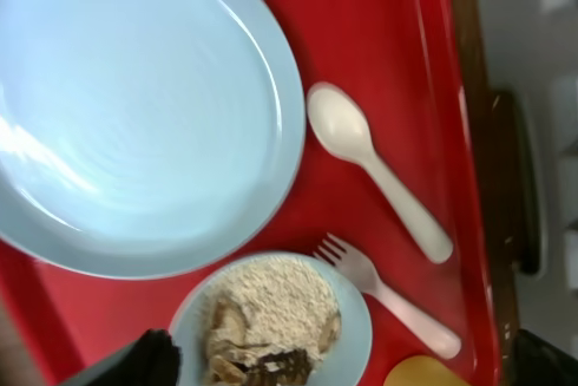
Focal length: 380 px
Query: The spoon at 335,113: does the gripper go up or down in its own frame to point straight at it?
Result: up
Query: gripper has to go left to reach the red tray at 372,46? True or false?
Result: false
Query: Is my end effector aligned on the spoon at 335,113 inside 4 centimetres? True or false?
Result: true
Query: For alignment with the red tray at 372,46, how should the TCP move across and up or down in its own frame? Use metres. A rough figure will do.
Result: right by 0.02 metres, up by 0.06 metres
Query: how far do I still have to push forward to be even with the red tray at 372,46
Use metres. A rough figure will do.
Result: 0.21 metres
